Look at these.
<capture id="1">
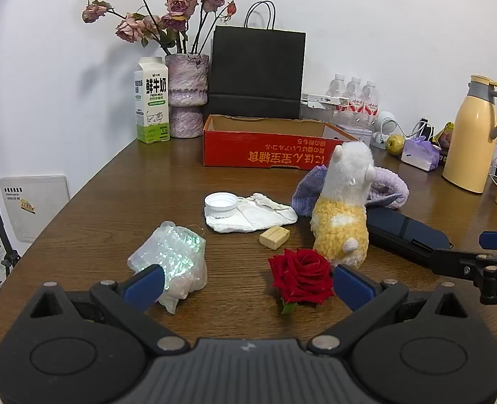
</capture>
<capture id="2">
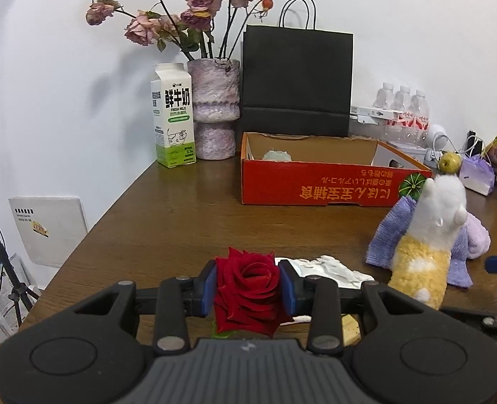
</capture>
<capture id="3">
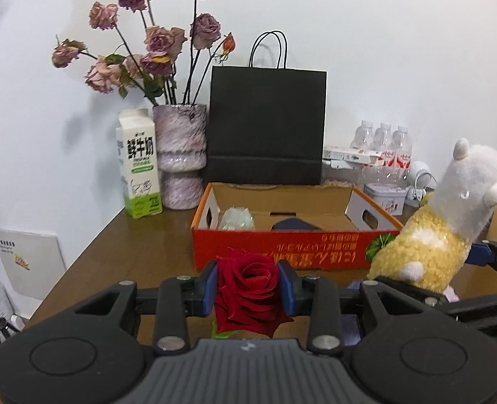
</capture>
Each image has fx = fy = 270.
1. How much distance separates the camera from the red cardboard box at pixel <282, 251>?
36.6 cm.
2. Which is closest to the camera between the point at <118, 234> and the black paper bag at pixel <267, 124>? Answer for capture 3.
The point at <118, 234>.
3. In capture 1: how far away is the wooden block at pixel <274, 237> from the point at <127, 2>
85.2 cm.
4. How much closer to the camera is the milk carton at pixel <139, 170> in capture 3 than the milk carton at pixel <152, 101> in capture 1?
9.5 cm.
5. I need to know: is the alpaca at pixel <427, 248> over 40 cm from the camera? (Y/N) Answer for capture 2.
N.
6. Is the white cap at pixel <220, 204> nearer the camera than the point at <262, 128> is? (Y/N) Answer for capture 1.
Y.
